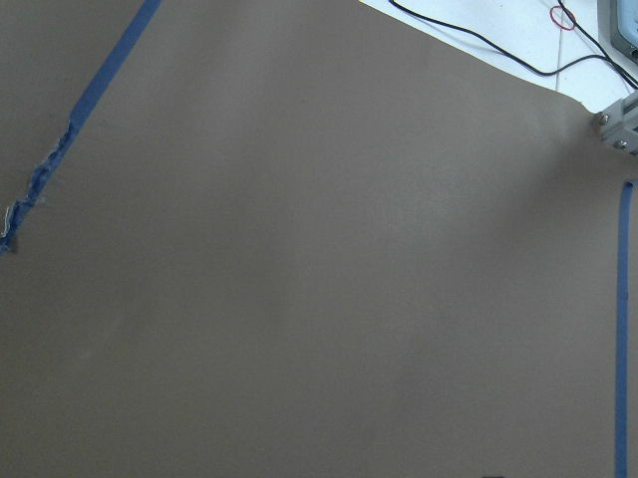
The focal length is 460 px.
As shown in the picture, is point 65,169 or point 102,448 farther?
point 65,169

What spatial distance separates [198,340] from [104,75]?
0.177m

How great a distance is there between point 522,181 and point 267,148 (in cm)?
20.1

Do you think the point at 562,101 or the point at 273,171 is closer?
the point at 273,171

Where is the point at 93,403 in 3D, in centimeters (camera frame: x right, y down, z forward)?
(-11.2, 8.0, 22.8)

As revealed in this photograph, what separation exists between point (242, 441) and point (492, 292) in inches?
7.49

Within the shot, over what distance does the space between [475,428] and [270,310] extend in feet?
0.468

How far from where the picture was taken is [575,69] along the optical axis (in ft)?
1.955

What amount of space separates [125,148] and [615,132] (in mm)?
381

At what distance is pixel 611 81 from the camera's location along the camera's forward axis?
0.610m

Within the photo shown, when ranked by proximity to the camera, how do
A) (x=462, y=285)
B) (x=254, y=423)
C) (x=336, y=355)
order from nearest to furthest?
(x=254, y=423), (x=336, y=355), (x=462, y=285)

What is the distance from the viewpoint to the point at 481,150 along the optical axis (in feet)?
1.182

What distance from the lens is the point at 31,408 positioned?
0.721 feet

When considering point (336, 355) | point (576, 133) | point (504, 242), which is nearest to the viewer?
point (336, 355)

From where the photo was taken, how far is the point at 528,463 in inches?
11.09

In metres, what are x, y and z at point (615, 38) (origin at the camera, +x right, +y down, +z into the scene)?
(0.412, -0.284, 0.642)

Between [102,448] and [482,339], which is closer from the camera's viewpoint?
[102,448]

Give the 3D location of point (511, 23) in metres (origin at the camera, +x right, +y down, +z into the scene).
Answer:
(0.246, -0.280, 0.592)

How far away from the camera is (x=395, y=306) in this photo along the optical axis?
0.294m

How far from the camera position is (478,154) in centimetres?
35.8

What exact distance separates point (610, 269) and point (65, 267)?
1.235ft

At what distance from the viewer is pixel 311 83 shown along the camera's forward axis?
335mm

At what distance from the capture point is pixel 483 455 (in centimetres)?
27.5
